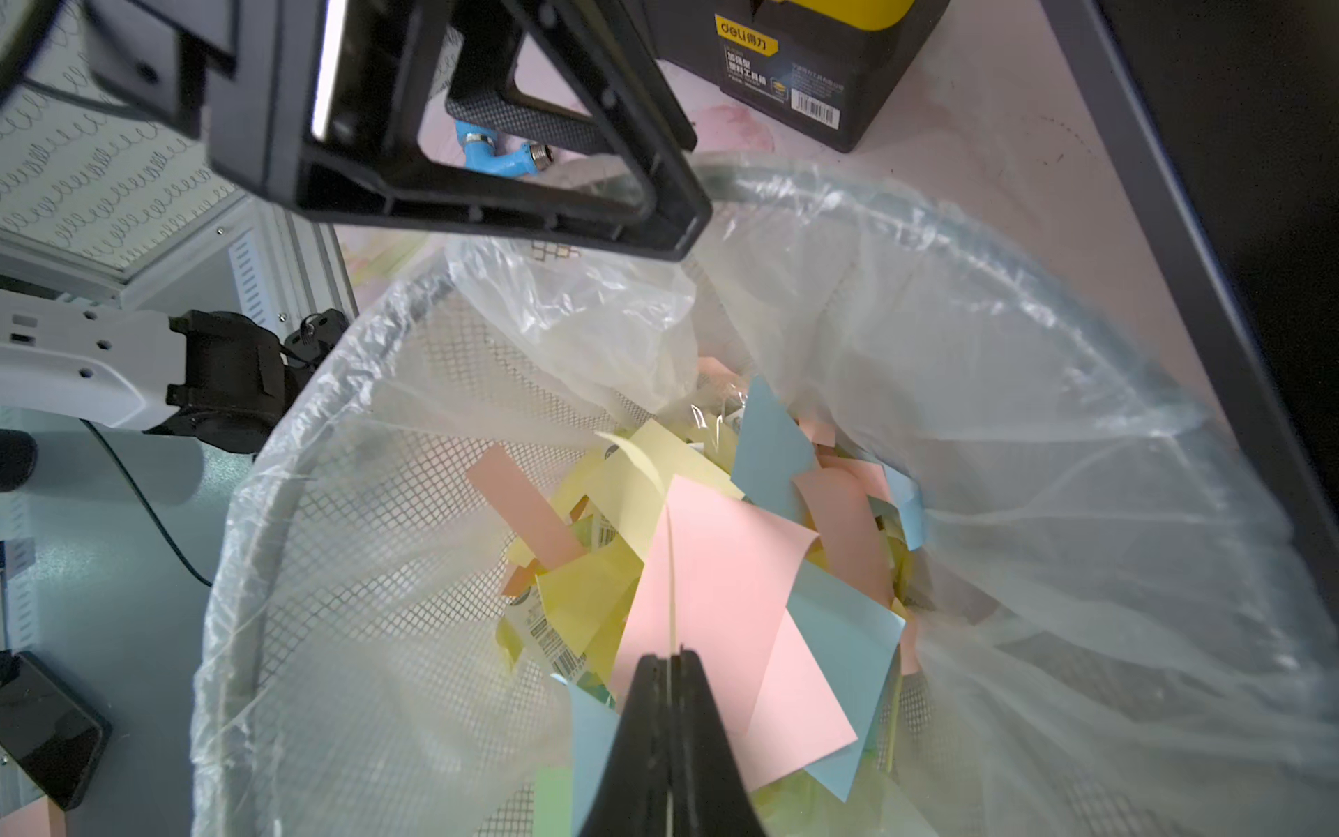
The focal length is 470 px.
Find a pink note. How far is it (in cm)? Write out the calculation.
Position in the image: (495, 475)
Endpoints: (480, 457), (566, 562)
Size in pixels = sqrt((566 - 480)**2 + (562 - 457)**2) = 136 px
True size ~ 5.8 cm
Distance from the camera = focal length * true size / size in pixels = 470 * 5.8 / 136 = 20.0 cm
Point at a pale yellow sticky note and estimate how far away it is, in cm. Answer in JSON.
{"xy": [583, 588], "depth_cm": 20.3}
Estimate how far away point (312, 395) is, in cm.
12.9
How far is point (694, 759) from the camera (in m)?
0.068
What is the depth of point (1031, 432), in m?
0.106
